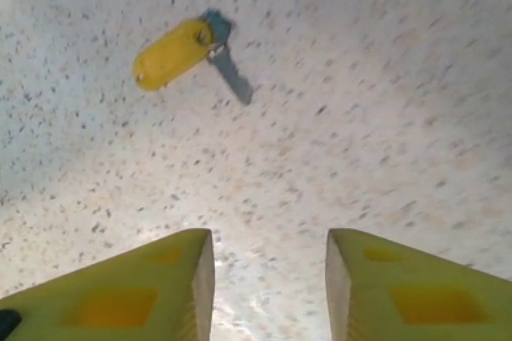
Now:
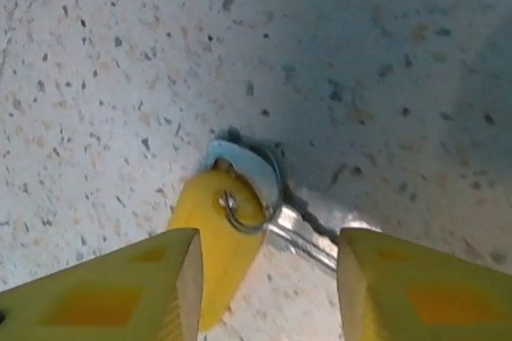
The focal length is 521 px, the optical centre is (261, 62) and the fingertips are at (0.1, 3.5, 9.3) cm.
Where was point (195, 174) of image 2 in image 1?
[189, 20]
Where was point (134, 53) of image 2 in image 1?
out of view
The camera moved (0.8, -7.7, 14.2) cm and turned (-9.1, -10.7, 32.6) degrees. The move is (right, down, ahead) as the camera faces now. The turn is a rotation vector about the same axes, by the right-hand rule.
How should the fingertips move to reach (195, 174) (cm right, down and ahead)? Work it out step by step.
In image 1: (189, 20)
Lens distortion: small
With the camera's turn undone = (189, 20) rotated by (9.1, 10.7, -32.6) degrees = (247, -41)
Parallax in y = -41 - 174 = -215 px
Pixels from centre = -41 - 62 = -103 px
Depth = (focal length × move down - pixels from centre × move ahead) / parallax = (521 × (-7.7) - (-103) × 14.2) / (-215) = (-4011.7 - (-1462.6)) / (-215) = -2549.1 / (-215) = 11.9 cm
Right of the camera = (x - centre x) × depth / focal length = (195 - 261) × 11.9 / 521 = -1.5 cm
Down from the camera = (y - centre y) × depth / focal length = (174 - 62) × 11.9 / 521 = 2.6 cm
Offset = (right, down, depth) - fingertips = (-1.5, 2.6, 11.9) - (0.1, 3.5, 9.3) = (-1.6, -0.9, 2.6) cm
If I closed now, would that point be between the fingertips? no
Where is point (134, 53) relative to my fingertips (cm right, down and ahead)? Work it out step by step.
In image 1: out of view, so can't triangulate
Depth ≈ 12.6 cm
Right of the camera = (x - centre x) × depth / focal length = (134 - 261) × 12.6 / 521 = -3.1 cm
Down from the camera = (y - centre y) × depth / focal length = (53 - 62) × 12.6 / 521 = -0.2 cm
Offset = (right, down, depth) - fingertips = (-3.1, -0.2, 12.6) - (0.1, 3.5, 9.3) = (-3.2, -3.7, 3.3) cm
If I closed now, would that point be between the fingertips? no
